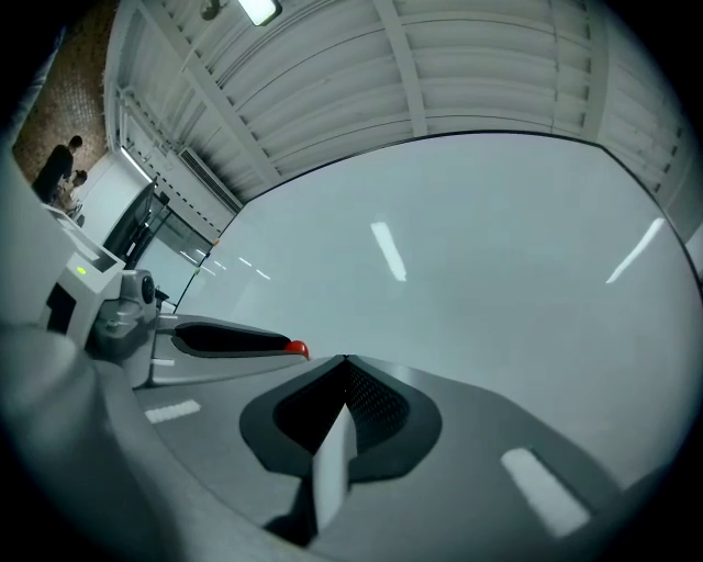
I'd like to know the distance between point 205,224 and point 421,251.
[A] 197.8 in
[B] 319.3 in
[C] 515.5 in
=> [A]
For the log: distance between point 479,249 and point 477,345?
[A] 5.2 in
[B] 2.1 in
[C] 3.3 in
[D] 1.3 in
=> [C]
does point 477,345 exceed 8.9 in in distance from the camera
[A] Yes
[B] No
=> [B]
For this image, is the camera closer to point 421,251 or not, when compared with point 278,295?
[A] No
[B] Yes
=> [B]
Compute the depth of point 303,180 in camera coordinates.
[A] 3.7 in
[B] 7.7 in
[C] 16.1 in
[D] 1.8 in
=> [C]
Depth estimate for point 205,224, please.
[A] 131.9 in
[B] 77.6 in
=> [A]
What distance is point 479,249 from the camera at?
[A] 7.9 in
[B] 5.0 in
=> [B]
